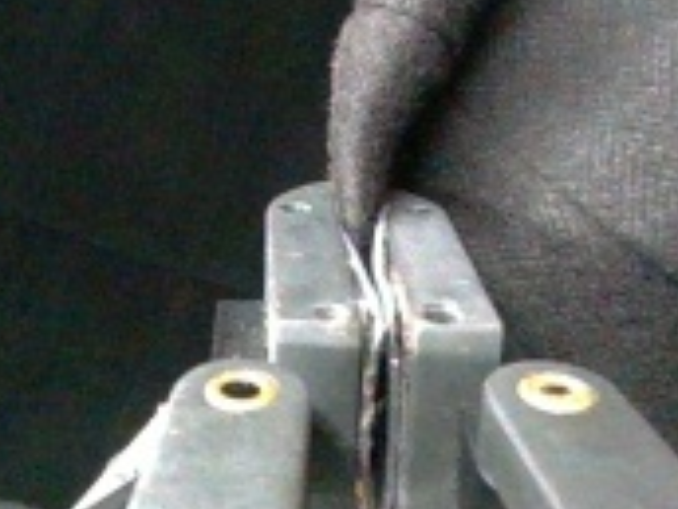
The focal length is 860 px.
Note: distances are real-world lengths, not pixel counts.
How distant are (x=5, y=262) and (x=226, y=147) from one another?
0.351m

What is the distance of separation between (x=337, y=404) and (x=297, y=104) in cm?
121.7

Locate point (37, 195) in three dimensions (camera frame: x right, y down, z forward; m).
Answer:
(-0.413, -0.081, 1.143)

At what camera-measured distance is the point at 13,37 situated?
1059 mm

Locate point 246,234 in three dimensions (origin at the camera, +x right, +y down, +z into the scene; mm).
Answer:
(-144, -31, 1314)

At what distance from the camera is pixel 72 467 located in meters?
1.321

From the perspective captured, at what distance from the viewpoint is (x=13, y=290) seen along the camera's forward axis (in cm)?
117.4

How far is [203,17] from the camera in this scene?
1.170m

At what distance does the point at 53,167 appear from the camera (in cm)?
114.0

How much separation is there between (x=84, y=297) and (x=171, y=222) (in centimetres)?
16.6

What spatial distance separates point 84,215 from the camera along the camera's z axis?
1182 mm

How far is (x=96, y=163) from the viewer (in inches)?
45.86

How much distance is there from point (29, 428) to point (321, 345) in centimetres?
128.9

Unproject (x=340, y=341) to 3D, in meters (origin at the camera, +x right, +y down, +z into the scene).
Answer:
(0.000, 0.008, 0.086)

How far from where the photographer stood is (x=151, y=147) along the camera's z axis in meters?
1.196

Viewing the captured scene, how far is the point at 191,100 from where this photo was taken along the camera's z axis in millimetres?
1199

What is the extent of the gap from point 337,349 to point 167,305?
48.78 inches
